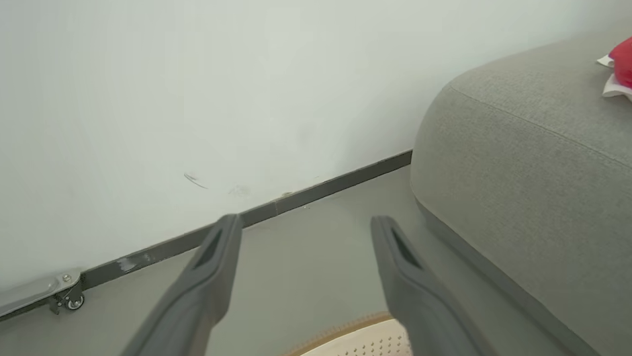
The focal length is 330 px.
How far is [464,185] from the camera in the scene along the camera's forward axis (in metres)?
0.552

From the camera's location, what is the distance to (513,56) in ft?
1.933

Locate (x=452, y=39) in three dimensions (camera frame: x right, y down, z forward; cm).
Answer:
(33.7, -34.3, 83.1)

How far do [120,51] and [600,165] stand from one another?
2.370 feet

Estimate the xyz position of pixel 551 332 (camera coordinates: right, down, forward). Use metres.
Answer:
(0.377, 0.246, 0.496)

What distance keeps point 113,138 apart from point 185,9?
10.81 inches

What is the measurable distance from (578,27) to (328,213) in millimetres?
938

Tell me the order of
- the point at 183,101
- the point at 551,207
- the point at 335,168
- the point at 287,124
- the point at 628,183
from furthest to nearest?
the point at 335,168, the point at 287,124, the point at 183,101, the point at 551,207, the point at 628,183

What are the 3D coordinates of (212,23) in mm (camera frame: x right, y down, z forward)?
(-186, -277, 601)

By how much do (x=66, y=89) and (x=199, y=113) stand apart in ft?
0.738

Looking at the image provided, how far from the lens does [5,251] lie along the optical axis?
62.8cm

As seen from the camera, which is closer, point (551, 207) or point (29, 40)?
point (551, 207)

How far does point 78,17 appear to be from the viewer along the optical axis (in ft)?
1.700

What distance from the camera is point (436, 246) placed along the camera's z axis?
73.3cm

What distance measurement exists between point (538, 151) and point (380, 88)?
449mm

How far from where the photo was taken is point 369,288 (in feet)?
2.187

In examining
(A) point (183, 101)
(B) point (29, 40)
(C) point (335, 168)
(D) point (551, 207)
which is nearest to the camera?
(D) point (551, 207)

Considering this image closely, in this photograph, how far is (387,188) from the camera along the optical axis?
92.1 centimetres

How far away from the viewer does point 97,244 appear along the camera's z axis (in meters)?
0.711

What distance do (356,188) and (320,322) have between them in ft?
1.377

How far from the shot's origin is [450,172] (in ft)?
1.891

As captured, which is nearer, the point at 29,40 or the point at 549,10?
the point at 29,40

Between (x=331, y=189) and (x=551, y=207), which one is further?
(x=331, y=189)
